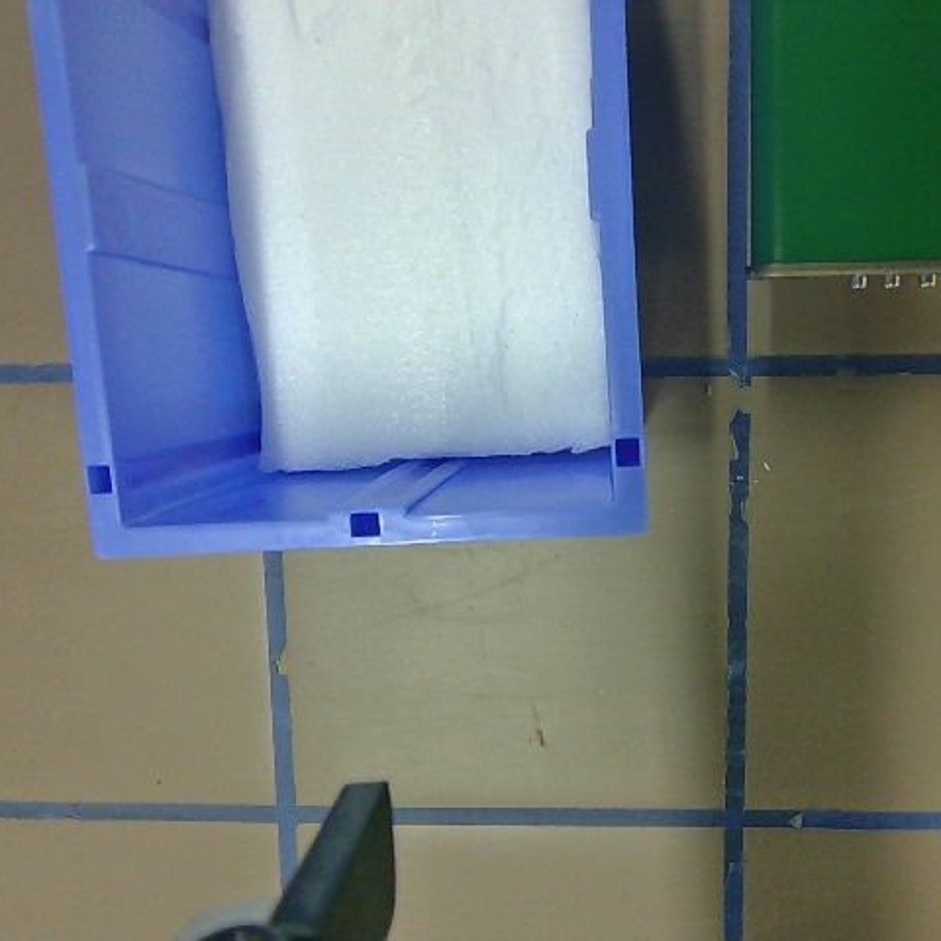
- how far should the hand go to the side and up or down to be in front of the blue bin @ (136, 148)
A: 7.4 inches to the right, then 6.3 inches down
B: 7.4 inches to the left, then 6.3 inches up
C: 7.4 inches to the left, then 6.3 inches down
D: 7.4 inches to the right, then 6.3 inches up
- B
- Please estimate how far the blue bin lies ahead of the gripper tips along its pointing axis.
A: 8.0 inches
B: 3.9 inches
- A
